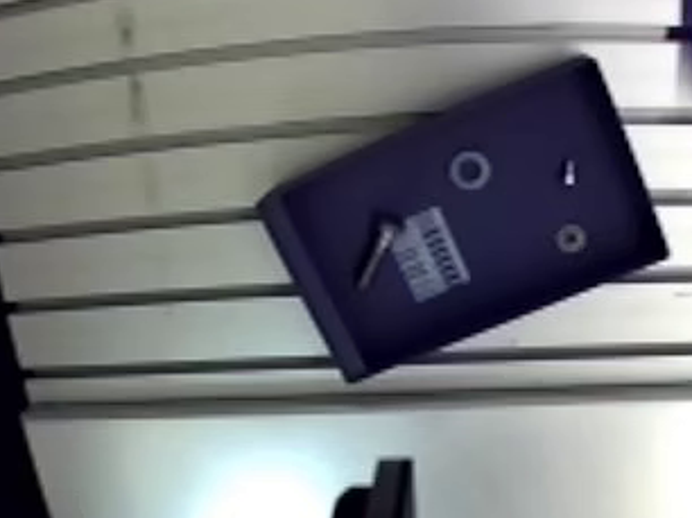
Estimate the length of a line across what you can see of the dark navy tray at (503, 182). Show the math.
Real size ≈ 20.9 cm
Edges: (299, 286), (633, 152)
Size in the image = √((633 - 299)² + (286 - 152)²) = 360 px
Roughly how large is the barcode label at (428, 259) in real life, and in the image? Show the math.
Real size ≈ 5.0 cm
Edges: (410, 218), (444, 293)
Size in the image = √((444 - 410)² + (293 - 218)²) = 82 px
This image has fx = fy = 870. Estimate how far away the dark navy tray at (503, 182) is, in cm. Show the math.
Distance = focal length × real size / size in the image = 870 × 20.9 / 360 = 50.5 cm
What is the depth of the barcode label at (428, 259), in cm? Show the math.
Distance = focal length × real size / size in the image = 870 × 5.0 / 82 = 53.0 cm
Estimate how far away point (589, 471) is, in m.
0.576
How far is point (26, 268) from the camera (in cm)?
52.5
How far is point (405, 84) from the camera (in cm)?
48.2
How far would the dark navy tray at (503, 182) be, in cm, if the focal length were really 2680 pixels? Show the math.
Distance = focal length × real size / size in the image = 2680 × 20.9 / 360 = 155.6 cm
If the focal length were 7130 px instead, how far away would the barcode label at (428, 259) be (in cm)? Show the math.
Distance = focal length × real size / size in the image = 7130 × 5.0 / 82 = 434.8 cm
